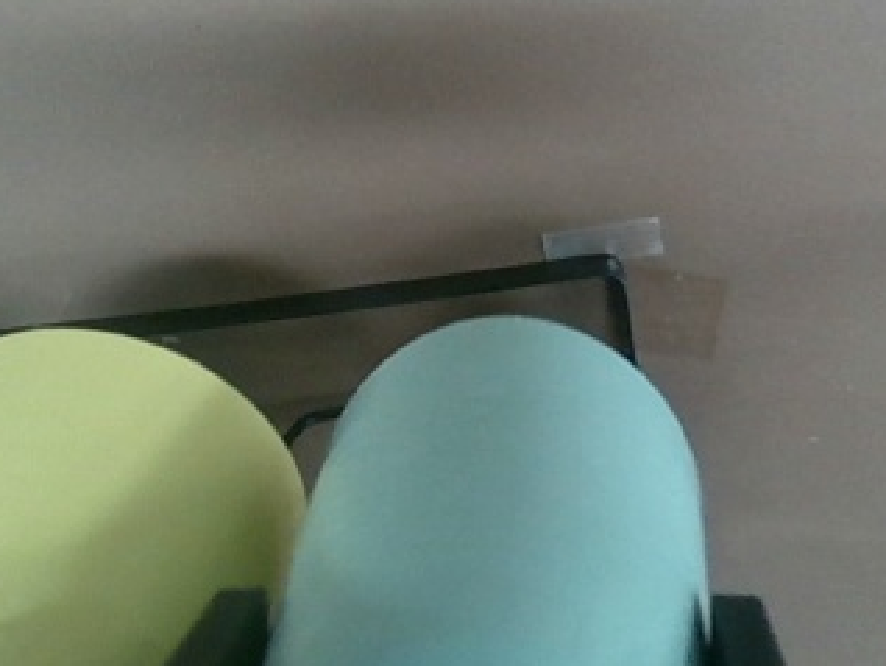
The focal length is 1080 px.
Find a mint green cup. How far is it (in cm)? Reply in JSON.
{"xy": [477, 639], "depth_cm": 12.5}
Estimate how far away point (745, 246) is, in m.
0.28
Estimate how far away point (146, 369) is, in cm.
19.2
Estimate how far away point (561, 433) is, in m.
0.17
